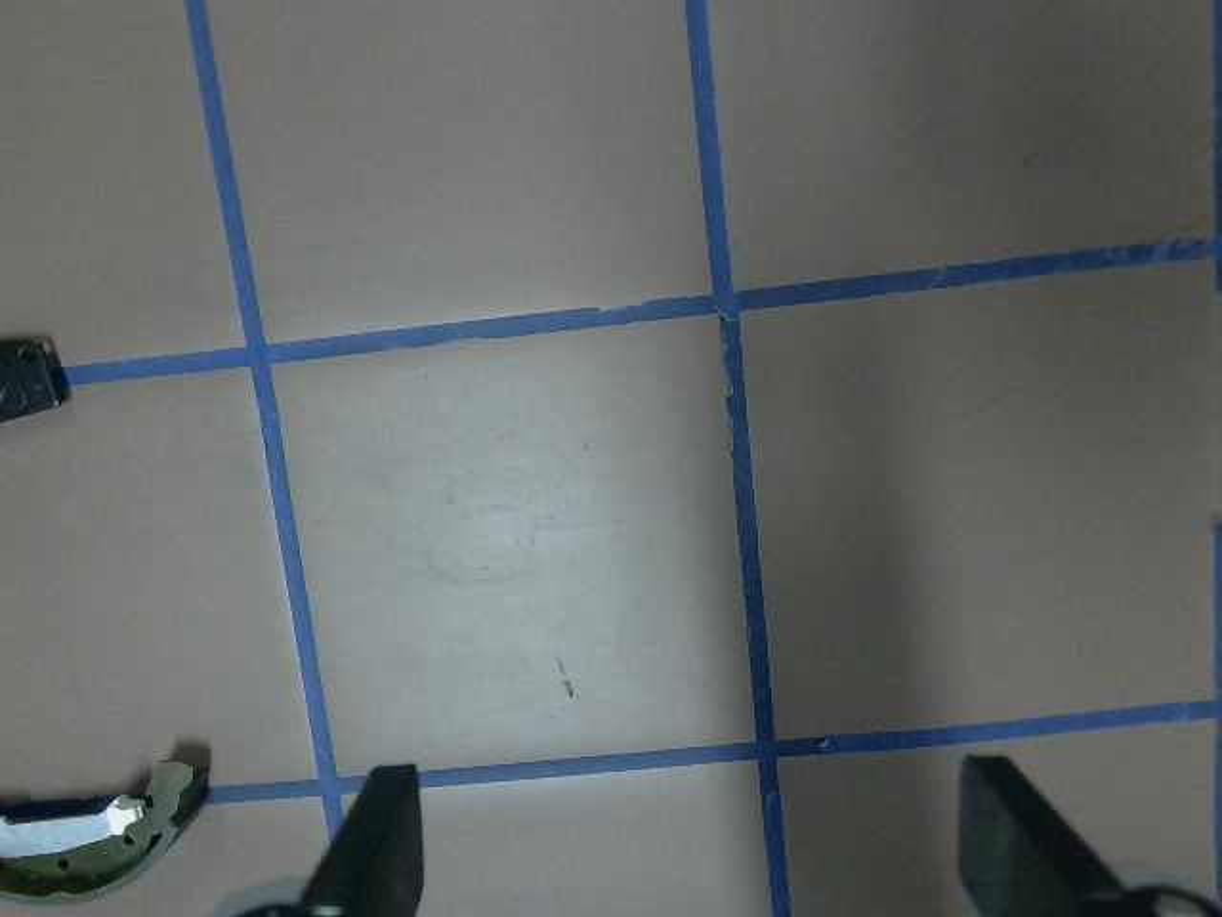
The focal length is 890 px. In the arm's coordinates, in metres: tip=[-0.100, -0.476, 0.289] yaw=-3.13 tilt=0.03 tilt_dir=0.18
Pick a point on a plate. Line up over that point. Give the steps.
Plate: pixel (29, 377)
Spot straight below the gripper: (663, 504)
Gap right in the image ≈ -0.321 m
Gap up in the image ≈ 0.073 m
Image right, in the arm's axes = (cos(yaw), sin(yaw)) = (cos(-3.13), sin(-3.13)) = (-1.000, -0.012)
Image up, in the arm's axes = (-sin(yaw), cos(yaw)) = (0.012, -1.000)
Move = gap right · image right + gap up · image up = -0.321 · (-1.000, -0.012) + 0.073 · (0.012, -1.000) = (0.322, -0.069) m
New position = tip + move = (-0.100, -0.476) + (0.322, -0.069) = (0.222, -0.545) m
Distance to move = √(0.322² + (-0.069)²) = 0.329 m
Already lined up (within 0.02 m)? 0.329 ≥ 0.02, so no
